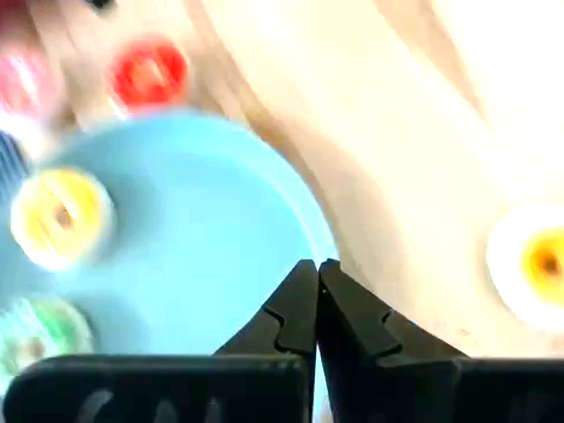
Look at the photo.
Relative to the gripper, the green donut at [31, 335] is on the left.
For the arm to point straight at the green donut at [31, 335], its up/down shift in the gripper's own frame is 6.4 cm down.
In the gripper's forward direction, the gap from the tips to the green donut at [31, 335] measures 5.8 cm.
